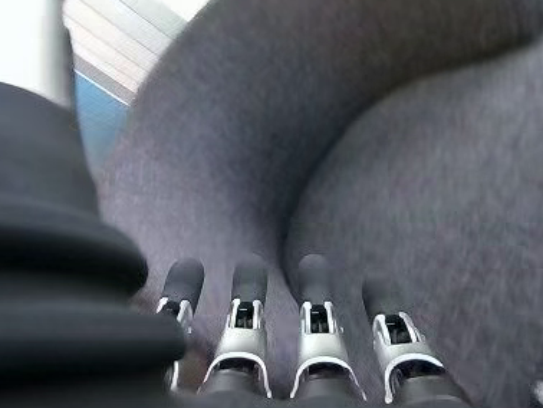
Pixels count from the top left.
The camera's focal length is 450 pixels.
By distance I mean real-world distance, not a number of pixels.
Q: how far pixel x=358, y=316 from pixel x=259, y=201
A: approx. 14 inches
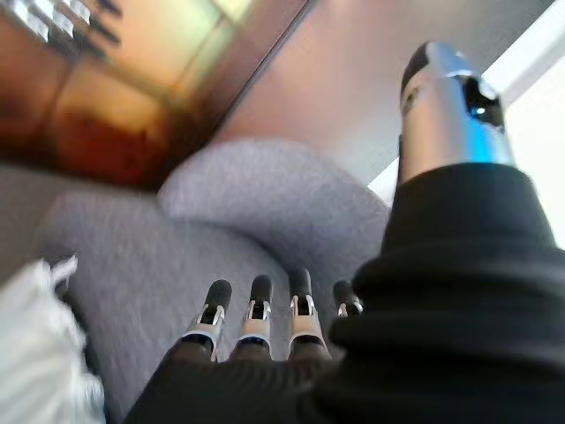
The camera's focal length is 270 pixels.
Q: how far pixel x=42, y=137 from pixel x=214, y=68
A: approx. 26 inches
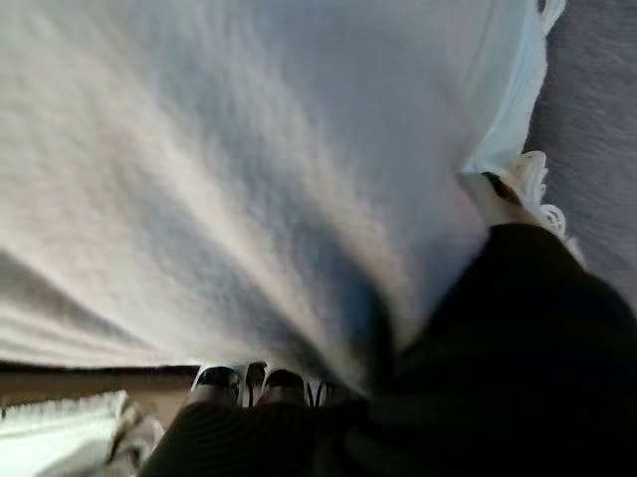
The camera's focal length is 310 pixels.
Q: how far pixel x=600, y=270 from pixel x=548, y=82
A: approx. 14 inches
